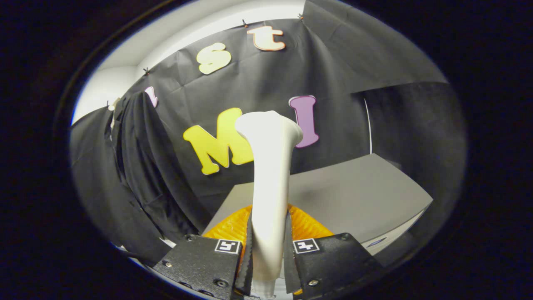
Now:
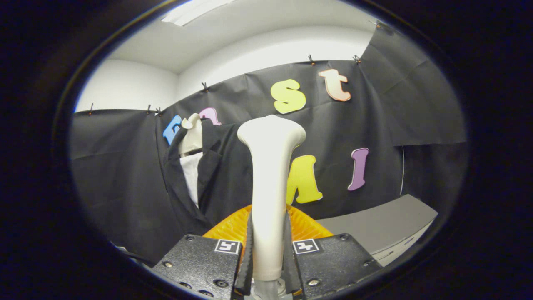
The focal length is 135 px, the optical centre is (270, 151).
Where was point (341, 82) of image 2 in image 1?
[274, 35]
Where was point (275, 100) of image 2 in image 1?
[199, 64]
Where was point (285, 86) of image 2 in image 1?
[211, 49]
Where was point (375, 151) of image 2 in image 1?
[327, 100]
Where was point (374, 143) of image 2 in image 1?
[324, 92]
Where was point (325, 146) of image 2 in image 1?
[252, 98]
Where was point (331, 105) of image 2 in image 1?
[259, 56]
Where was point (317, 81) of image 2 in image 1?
[245, 38]
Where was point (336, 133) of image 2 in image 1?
[265, 83]
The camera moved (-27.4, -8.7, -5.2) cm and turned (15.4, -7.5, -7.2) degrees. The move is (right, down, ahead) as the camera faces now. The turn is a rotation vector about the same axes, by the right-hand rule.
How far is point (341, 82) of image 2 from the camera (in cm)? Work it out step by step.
Match in image 1: (274, 35)
Lens distortion: too large to triangulate
Depth by eye ≈ 64.2 cm
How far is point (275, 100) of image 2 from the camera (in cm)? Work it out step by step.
Match in image 1: (199, 64)
Lens distortion: too large to triangulate
Depth by eye ≈ 75.4 cm
